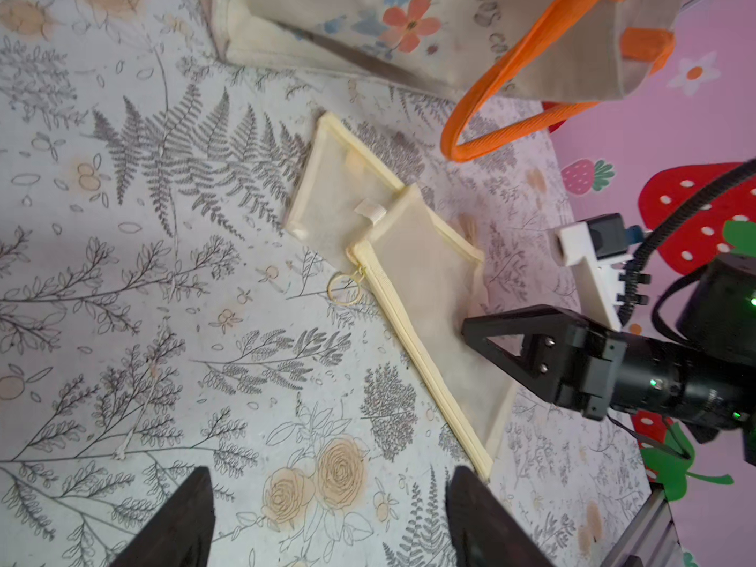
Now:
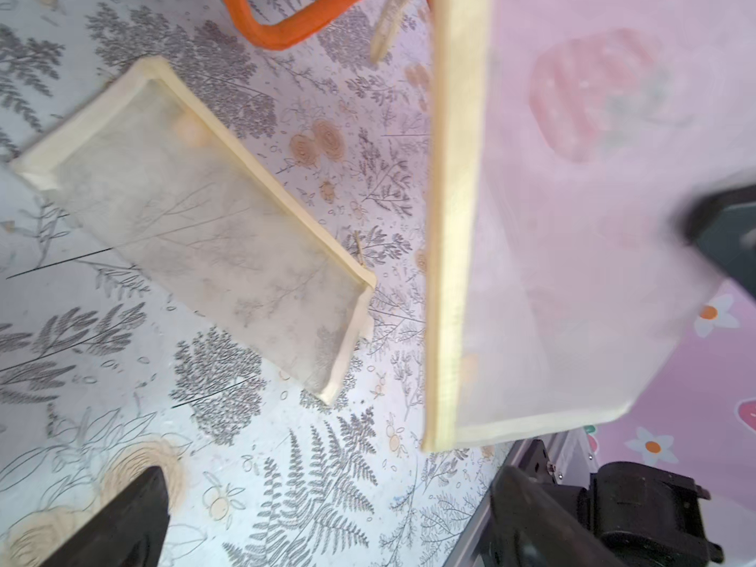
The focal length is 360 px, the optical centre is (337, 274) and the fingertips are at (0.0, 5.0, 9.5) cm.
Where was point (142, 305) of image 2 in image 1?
[349, 334]
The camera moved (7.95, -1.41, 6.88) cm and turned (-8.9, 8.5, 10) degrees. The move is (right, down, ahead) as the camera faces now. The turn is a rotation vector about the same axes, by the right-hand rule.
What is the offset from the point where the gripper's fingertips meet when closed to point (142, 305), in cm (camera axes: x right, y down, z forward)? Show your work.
In image 1: (349, 334)
Lens distortion: small
Corrected for the turn = (349, 334) rotated by (8.9, -8.5, -10) degrees = (301, 280)
Disparity in x = 301 − 142 = 159 px
Pixels from centre = 301 − 337 = -36 px
Depth = (focal length × move right − pixels from centre × move ahead) / disparity = (360 × 7.95 − (-36) × 6.88) / 159 = (2862 − (-247.68)) / 159 = 3109.68 / 159 = 19.6 cm
Right of the camera ≈ -10.6 cm
Down from the camera ≈ 1.5 cm
From the fingertips = (right, down, depth) − fingertips = (-10.6, 1.5, 19.6) − (0.0, 5.0, 9.5) = (-10.6, -3.5, 10.1) cm
Is that point where the fingertips would close? no
